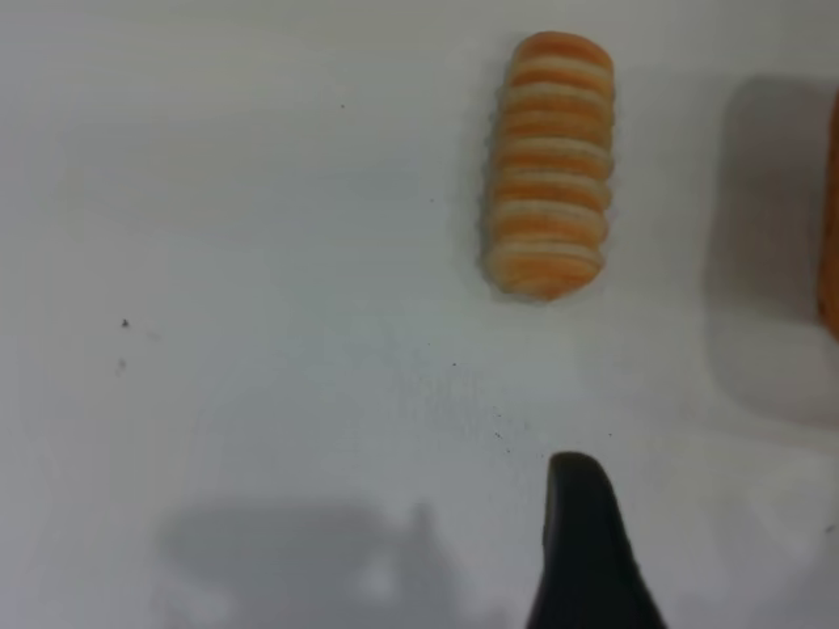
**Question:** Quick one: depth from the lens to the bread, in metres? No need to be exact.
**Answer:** 0.41

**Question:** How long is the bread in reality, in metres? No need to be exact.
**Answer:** 0.15

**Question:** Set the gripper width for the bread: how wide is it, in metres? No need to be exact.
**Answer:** 0.06

